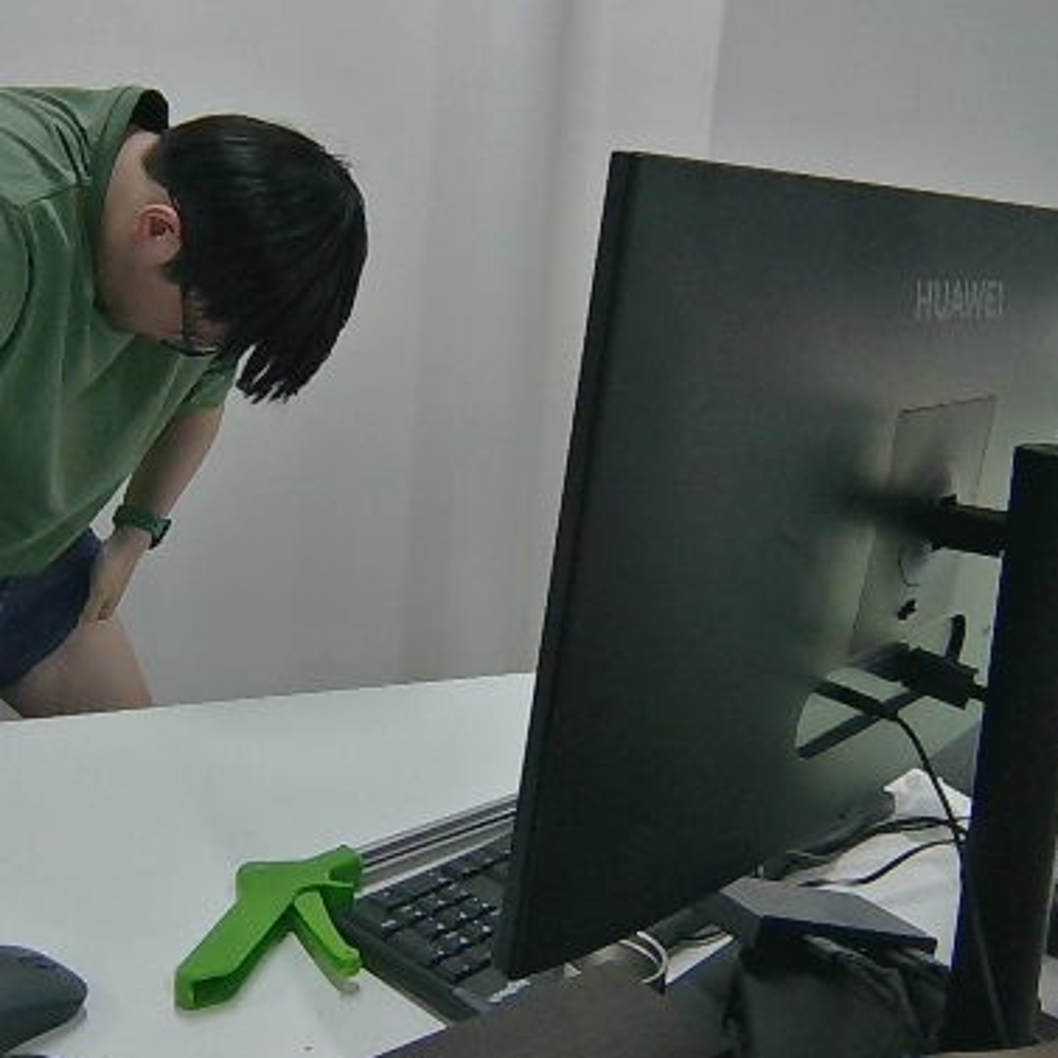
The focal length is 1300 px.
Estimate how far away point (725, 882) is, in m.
0.594
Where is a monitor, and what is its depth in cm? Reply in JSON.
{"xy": [823, 360], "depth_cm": 53.5}
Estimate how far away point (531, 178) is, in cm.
207.3
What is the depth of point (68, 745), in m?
0.998
